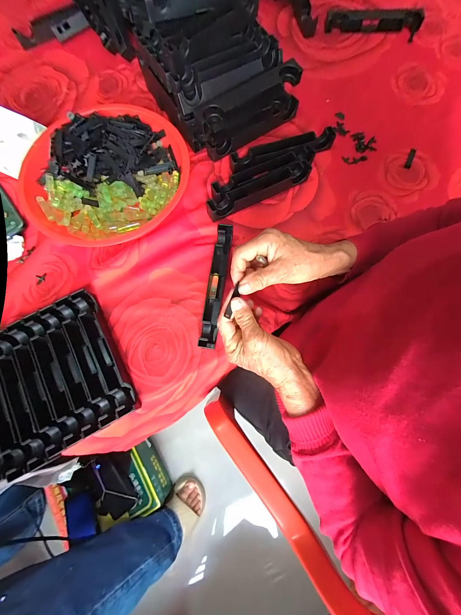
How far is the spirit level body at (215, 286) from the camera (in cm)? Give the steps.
Edge pixels: (227, 224), (205, 348)
Physical size: about 19.6 cm
Size in the image = sqrt((227 - 205)^2 + (348 - 224)^2) = 126 px
Focal length: about 250 px
Distance from the camera = focal length * physical size / size in the image = 250 * 19.6 / 126 = 38.9 cm
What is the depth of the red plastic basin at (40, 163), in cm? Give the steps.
Edge pixels: (18, 176), (189, 175)
Physical size: about 27.9 cm
Size in the image = sqrt((189 - 18)^2 + (176 - 175)^2) = 171 px
Distance from the camera = focal length * physical size / size in the image = 250 * 27.9 / 171 = 40.8 cm
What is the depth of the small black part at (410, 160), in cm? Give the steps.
Edge pixels: (414, 148), (406, 169)
Physical size: about 4.2 cm
Size in the image = sqrt((414 - 406)^2 + (169 - 148)^2) = 22 px
Distance from the camera = focal length * physical size / size in the image = 250 * 4.2 / 22 = 47.7 cm
